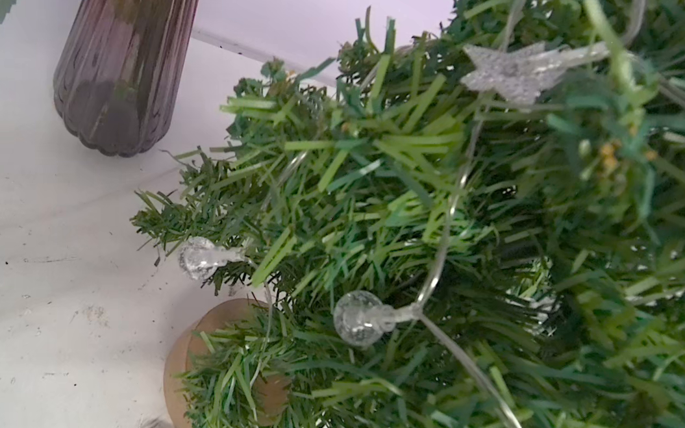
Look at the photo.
<question>Give me the range from the camera to the surface at 505,84.
a) 593 millimeters b) 273 millimeters c) 125 millimeters d) 58 millimeters</question>
<answer>c)</answer>
<question>Find the depth of the surface at 642,225.
a) 131 millimeters b) 88 millimeters c) 195 millimeters</question>
<answer>a)</answer>
<question>Find the depth of the surface at 528,289.
a) 296 millimeters b) 159 millimeters c) 85 millimeters</question>
<answer>b)</answer>
